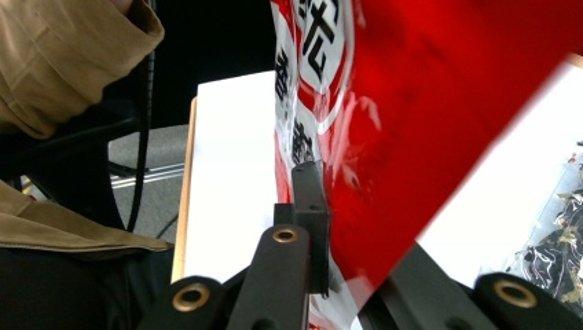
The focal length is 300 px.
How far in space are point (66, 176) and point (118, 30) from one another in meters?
0.215

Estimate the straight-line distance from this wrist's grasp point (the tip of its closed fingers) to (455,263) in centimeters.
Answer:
15.6

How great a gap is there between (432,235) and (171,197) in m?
1.166

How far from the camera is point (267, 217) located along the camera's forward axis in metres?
0.254

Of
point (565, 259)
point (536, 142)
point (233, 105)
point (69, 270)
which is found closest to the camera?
point (565, 259)

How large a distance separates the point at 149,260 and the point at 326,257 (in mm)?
319

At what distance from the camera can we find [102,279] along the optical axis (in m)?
0.298

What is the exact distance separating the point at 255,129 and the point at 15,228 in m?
0.245

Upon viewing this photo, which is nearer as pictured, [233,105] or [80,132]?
[80,132]

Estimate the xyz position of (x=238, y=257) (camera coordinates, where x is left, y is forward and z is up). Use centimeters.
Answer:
(4.0, 23.0, -7.1)

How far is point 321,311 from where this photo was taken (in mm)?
90

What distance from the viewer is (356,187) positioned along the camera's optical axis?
6.6 cm

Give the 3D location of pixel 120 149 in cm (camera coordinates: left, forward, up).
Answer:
(85.5, 149.0, 7.9)

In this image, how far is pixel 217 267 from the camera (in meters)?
0.225

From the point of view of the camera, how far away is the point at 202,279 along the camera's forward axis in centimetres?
6.0

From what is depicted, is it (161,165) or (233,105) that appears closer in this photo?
(233,105)

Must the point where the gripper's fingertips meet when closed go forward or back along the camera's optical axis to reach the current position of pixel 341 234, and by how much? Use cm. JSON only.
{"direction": "back", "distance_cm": 3.8}

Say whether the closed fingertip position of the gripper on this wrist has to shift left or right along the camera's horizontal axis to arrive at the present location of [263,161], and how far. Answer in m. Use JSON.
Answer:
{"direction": "left", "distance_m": 0.038}

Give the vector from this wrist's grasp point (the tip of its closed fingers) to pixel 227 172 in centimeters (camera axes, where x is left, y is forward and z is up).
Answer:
(7.3, 19.1, -0.1)

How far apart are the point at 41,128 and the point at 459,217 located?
407mm

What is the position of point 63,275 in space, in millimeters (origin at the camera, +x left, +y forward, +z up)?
(198, 259, -97)

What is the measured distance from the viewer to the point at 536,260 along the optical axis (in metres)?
0.185

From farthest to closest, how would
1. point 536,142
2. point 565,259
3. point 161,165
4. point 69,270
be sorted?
point 161,165 > point 536,142 > point 69,270 > point 565,259

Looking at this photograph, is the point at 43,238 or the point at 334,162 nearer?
the point at 334,162

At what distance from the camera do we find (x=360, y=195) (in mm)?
65

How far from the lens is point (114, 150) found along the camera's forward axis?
1482mm

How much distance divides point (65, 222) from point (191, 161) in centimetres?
15.9
